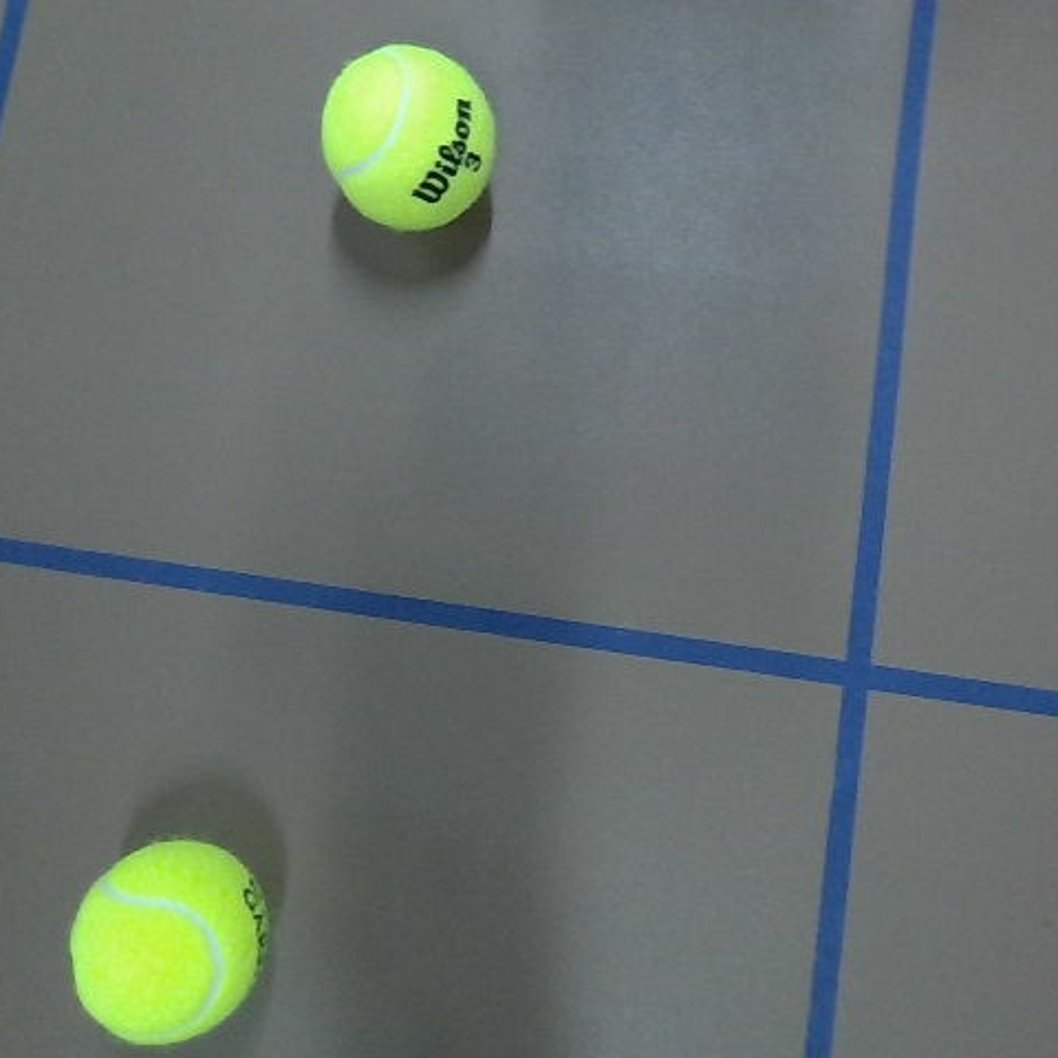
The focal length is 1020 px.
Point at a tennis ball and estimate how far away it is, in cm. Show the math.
Pixel: (168, 937)
Opposite edges: (102, 876), (234, 1008)
Apparent span = √((234 − 102)² + (1008 − 876)²) = 187 px
Real span ≈ 6.6 cm
Distance from the camera = focal length × real span / apparent span = 1020 × 6.6 / 187 = 36.0 cm
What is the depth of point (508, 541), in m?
0.42
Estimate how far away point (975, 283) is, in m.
0.43
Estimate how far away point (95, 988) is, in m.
0.35
